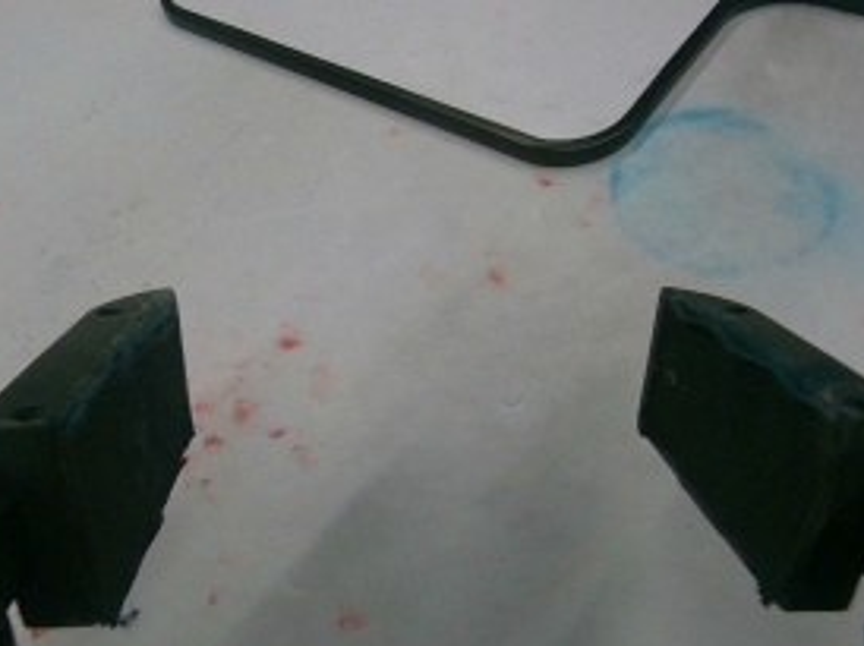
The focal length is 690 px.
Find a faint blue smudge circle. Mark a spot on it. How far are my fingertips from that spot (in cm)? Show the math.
Where the fingertips would meet: pixel (412, 348), depth ≈ 10.8 cm
Faint blue smudge circle: pixel (726, 206), depth ≈ 14.5 cm
Forward = object depth − fingertip depth = 14.5 − 10.8 = 3.7 cm
Right of the fingertips ≈ 6.9 cm
Down from the fingertips ≈ -3.2 cm
Straight-line distance = √(forward² + right² + down²) = √(3.7² + 6.9² + (-3.2)²) = 8.5 cm
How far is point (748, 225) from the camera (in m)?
0.142
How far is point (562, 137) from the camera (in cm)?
15.8
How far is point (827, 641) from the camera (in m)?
0.103
